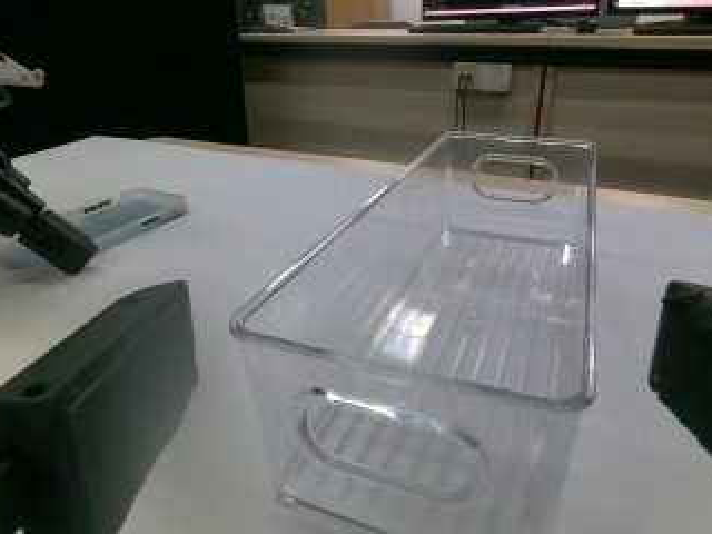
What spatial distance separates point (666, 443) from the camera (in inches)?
7.33

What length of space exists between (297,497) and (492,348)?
4.85 inches

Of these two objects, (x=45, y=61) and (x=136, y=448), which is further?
(x=45, y=61)

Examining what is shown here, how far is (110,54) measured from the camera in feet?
3.78

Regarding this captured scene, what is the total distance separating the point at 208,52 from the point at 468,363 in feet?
4.55

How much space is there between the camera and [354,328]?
230 millimetres

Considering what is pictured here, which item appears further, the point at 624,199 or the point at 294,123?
the point at 294,123

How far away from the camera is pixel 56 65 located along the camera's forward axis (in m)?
1.02

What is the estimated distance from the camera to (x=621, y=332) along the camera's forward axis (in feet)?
0.82

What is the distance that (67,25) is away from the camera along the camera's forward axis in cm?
104.1

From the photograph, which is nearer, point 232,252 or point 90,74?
point 232,252

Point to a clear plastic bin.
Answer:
[441,323]

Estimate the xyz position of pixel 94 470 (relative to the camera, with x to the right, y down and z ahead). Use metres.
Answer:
(-0.034, 0.026, 0.064)

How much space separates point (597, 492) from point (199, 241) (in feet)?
1.00

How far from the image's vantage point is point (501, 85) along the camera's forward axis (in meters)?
1.41

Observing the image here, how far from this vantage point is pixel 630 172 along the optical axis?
4.564 ft

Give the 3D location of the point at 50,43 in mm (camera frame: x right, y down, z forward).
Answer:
(-619, -454, 1002)

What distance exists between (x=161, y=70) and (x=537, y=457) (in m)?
1.46
